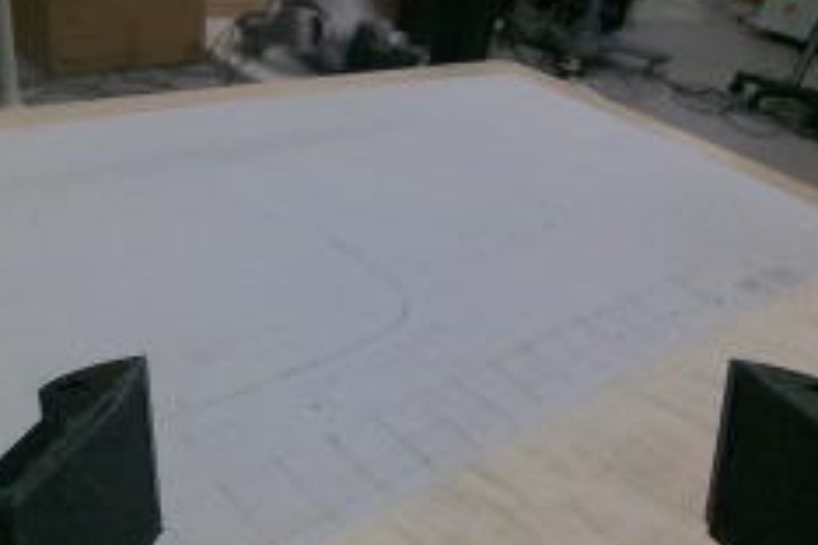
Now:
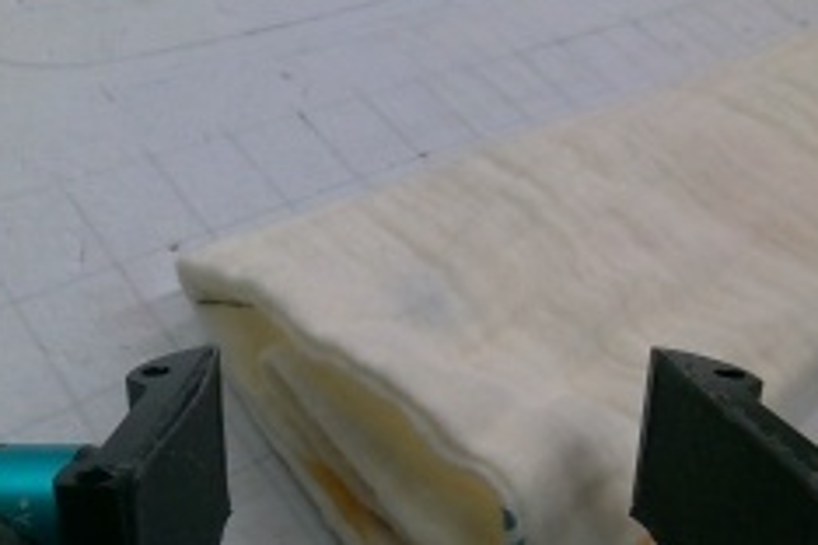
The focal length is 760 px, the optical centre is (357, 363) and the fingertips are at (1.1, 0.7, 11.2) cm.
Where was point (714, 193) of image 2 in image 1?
[648, 481]
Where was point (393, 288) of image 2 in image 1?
out of view
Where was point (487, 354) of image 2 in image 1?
out of view
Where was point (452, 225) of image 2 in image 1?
[451, 531]
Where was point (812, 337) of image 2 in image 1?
out of view
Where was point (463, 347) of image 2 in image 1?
out of view
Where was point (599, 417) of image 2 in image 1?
out of view
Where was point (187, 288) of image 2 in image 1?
out of view
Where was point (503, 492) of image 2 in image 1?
out of view
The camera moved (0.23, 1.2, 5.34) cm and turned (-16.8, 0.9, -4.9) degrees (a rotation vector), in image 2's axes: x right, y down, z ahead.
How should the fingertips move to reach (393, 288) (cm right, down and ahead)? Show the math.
Match in image 1: out of view, so can't triangulate
Depth: about 11.4 cm
Right of the camera = (x - centre x) * depth / focal length = (393 - 357) * 11.4 / 760 = 0.5 cm
Down from the camera = (y - centre y) * depth / focal length = (288 - 363) * 11.4 / 760 = -1.1 cm
Offset = (right, down, depth) - fingertips = (0.5, -1.1, 11.4) - (1.1, 0.7, 11.2) = (-0.6, -1.8, 0.2) cm
Between the fingers? maybe
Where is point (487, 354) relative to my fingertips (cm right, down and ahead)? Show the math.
Match in image 1: out of view, so can't triangulate
Depth: about 10.9 cm
Right of the camera = (x - centre x) * depth / focal length = (487 - 357) * 10.9 / 760 = 1.9 cm
Down from the camera = (y - centre y) * depth / focal length = (354 - 363) * 10.9 / 760 = -0.1 cm
Offset = (right, down, depth) - fingertips = (1.9, -0.1, 10.9) - (1.1, 0.7, 11.2) = (0.8, -0.8, -0.3) cm
Between the fingers? yes
